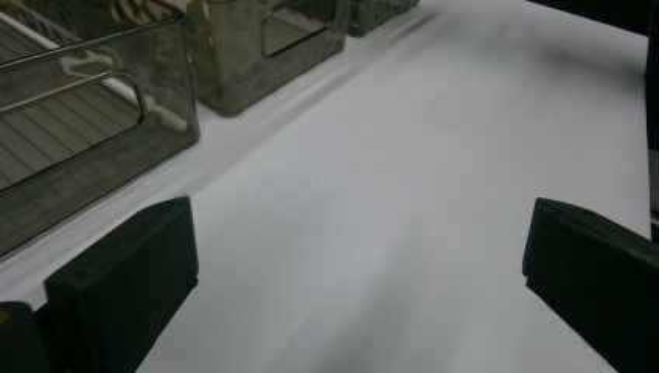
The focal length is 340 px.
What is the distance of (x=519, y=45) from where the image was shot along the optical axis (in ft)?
1.230

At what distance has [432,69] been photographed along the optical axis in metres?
0.314

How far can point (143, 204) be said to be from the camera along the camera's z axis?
0.178 metres

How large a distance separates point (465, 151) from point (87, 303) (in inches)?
9.28

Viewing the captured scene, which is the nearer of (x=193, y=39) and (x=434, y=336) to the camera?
(x=434, y=336)

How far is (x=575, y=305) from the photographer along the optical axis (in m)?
0.073

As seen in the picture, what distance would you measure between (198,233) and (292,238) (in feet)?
0.158

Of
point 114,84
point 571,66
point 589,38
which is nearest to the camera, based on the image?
point 114,84

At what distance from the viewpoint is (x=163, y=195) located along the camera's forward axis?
18.4 centimetres

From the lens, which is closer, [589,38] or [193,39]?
[193,39]

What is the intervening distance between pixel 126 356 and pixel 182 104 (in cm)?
15.3

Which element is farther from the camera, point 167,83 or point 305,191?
point 305,191

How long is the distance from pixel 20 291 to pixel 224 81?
0.145m

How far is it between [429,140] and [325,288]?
0.456ft

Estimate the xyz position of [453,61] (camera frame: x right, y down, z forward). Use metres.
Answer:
(0.121, -0.123, 0.329)

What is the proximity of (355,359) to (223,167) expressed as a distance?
128 millimetres

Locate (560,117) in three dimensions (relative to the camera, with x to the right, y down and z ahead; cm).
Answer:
(19.9, -6.0, 28.8)

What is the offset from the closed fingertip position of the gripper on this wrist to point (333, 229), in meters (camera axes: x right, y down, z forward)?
(-0.008, 0.016, 0.070)

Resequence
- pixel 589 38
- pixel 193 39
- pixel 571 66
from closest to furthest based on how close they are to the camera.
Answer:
1. pixel 193 39
2. pixel 571 66
3. pixel 589 38

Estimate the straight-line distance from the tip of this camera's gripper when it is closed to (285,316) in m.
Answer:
0.069

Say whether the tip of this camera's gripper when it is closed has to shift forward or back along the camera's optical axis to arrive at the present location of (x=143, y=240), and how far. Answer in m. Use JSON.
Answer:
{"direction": "back", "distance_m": 0.045}

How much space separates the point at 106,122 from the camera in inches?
8.25

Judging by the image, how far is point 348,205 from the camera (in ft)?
0.641

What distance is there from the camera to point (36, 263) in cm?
15.0

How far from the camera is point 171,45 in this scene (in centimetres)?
16.2

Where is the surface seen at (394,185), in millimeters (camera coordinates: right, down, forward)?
(40, -1, 210)

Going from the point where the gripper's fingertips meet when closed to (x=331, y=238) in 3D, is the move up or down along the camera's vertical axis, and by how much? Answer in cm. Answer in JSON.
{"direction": "down", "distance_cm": 2.0}
